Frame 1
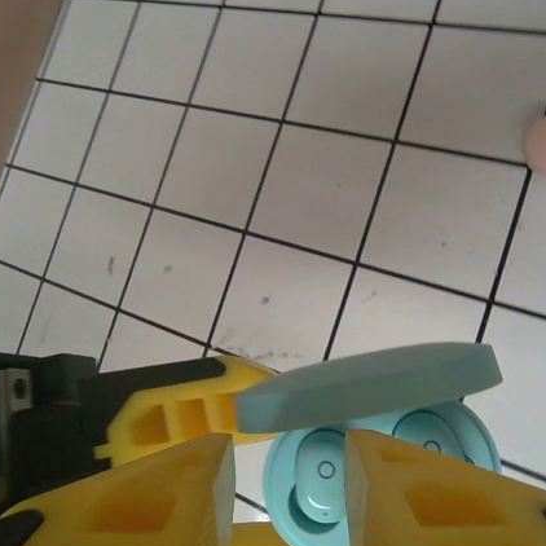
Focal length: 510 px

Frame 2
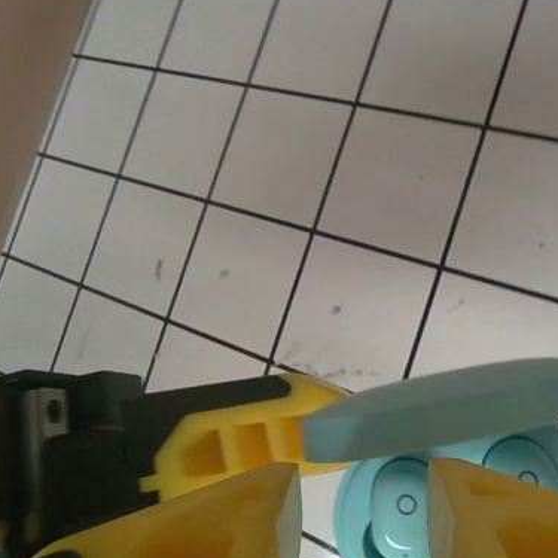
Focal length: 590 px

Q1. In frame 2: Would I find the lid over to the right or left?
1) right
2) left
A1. 1) right

